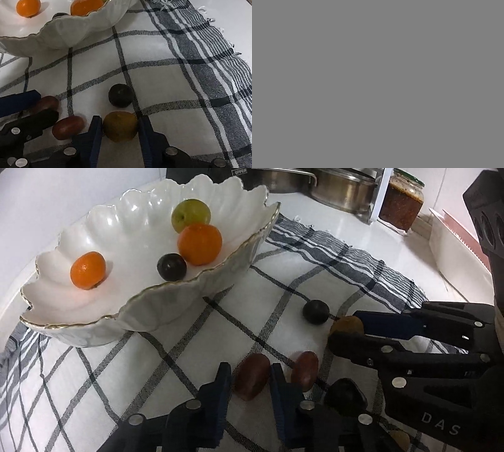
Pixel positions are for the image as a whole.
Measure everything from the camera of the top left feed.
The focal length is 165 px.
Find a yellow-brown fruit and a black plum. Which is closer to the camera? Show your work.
Yellow-brown fruit: at (120, 126), depth ≈ 11.3 cm
Black plum: at (121, 95), depth ≈ 14.1 cm
Compare the depths: 11.3 < 14.1
Closer to the camera: yellow-brown fruit
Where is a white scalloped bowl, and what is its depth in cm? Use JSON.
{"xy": [54, 39], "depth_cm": 14.3}
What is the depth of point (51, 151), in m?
0.12
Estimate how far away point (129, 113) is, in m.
0.12
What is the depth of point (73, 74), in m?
0.17
